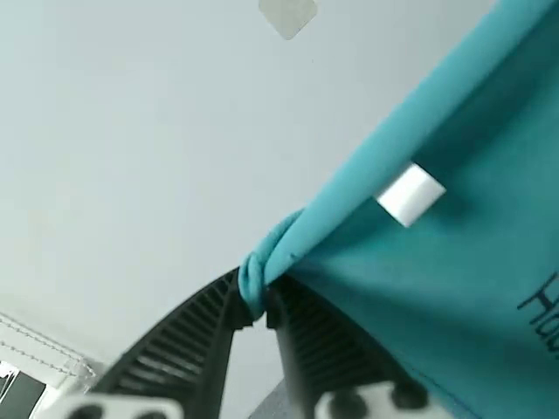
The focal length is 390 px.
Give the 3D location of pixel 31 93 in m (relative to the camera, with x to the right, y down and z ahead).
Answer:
(-0.302, -0.143, 0.485)

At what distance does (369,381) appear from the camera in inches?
3.21

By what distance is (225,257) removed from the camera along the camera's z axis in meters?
0.604

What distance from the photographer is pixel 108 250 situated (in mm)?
567

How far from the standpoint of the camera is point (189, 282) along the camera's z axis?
23.95 inches

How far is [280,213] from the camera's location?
593mm

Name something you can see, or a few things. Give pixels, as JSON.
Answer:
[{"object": "teal shirt", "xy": [419, 252]}]

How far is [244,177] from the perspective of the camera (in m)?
0.573

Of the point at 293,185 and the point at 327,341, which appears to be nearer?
the point at 327,341

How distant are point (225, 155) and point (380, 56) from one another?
9.98 inches

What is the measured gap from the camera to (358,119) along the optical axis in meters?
0.569

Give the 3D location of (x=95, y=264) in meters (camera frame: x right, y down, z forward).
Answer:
(-0.263, 0.079, 0.571)

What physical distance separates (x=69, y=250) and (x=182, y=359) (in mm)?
544

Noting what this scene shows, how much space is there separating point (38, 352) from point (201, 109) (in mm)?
443

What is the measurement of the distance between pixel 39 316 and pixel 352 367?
0.634 metres

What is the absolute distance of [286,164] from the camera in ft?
1.889

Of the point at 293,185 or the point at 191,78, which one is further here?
the point at 293,185

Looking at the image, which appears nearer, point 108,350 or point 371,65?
point 371,65
